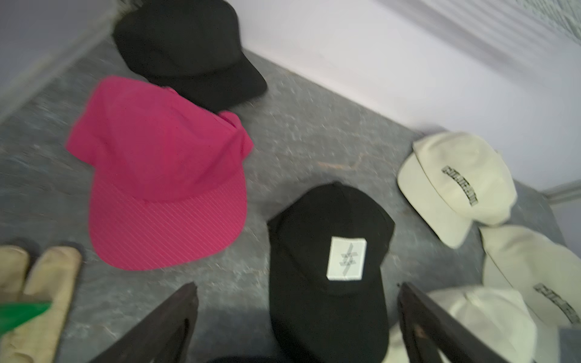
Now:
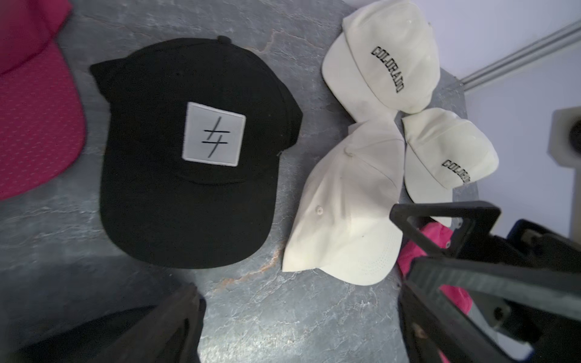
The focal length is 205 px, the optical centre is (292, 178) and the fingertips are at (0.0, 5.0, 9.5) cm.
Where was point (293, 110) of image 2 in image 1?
[390, 225]
